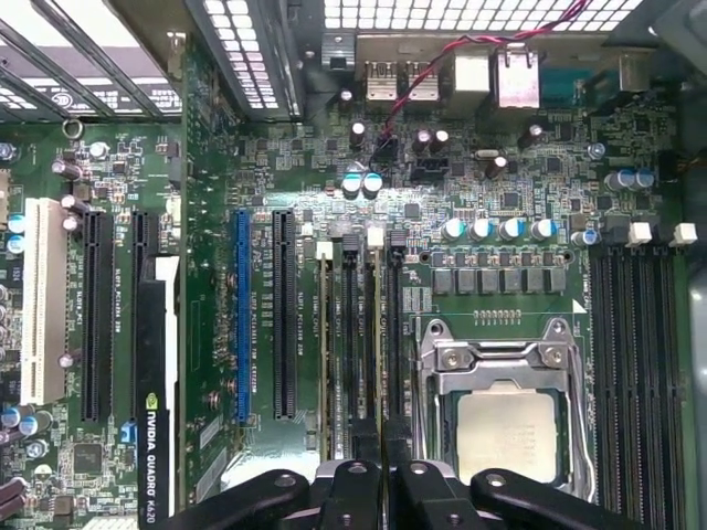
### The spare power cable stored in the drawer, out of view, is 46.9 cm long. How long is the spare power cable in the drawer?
The spare power cable is 46.9 cm long.

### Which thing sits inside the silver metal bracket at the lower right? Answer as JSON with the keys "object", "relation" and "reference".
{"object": "processor", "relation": "in", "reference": "silver metal bracket"}

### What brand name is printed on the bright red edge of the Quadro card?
The edge is black, not red; it says NVIDIA.

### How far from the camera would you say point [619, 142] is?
205 mm

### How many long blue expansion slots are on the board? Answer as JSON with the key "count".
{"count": 1}

